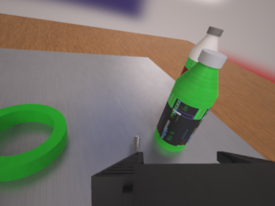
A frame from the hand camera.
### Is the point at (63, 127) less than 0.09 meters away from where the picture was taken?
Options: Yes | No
No

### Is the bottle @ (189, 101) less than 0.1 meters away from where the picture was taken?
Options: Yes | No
No

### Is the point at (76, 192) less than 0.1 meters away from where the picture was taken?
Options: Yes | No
No

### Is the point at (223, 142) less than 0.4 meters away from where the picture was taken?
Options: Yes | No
Yes

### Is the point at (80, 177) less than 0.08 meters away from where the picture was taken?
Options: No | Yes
No

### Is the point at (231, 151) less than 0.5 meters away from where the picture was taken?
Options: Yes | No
Yes

